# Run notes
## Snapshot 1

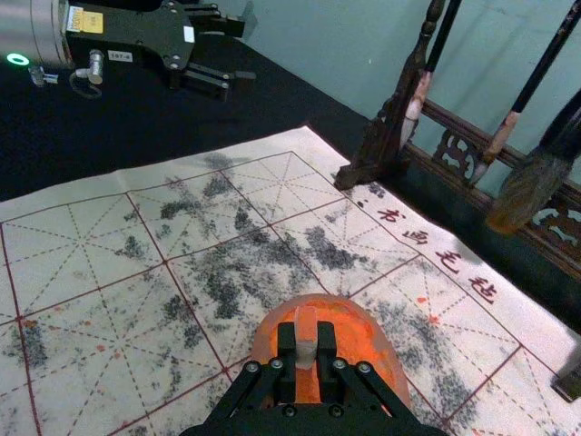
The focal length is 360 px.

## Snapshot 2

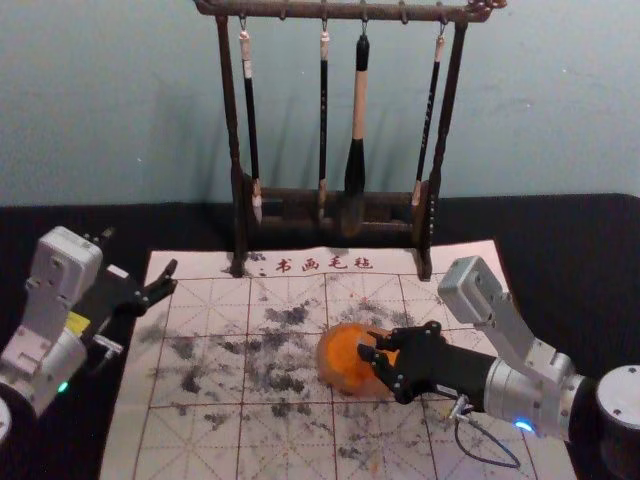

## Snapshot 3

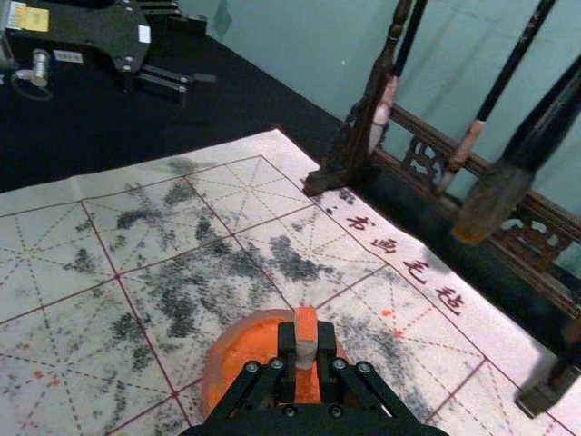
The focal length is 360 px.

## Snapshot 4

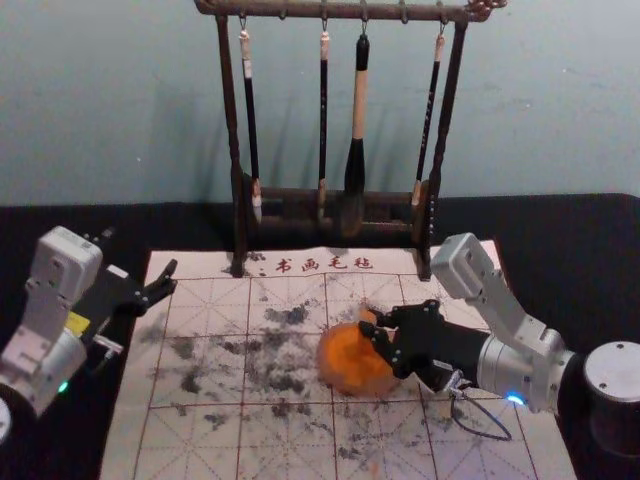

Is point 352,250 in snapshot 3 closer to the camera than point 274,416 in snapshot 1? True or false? false
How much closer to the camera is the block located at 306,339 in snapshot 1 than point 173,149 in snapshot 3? 26.0 centimetres
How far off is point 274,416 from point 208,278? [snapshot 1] 18.8 centimetres
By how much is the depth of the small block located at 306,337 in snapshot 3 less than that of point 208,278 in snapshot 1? 12.3 centimetres
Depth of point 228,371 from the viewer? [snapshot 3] 21.1 centimetres
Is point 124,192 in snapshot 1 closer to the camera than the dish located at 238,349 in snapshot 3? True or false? false
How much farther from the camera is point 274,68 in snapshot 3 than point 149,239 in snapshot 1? 30.9 centimetres
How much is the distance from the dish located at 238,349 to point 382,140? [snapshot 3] 25.6 centimetres
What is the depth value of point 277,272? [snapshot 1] 29.1 centimetres
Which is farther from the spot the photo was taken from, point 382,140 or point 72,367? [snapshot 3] point 382,140
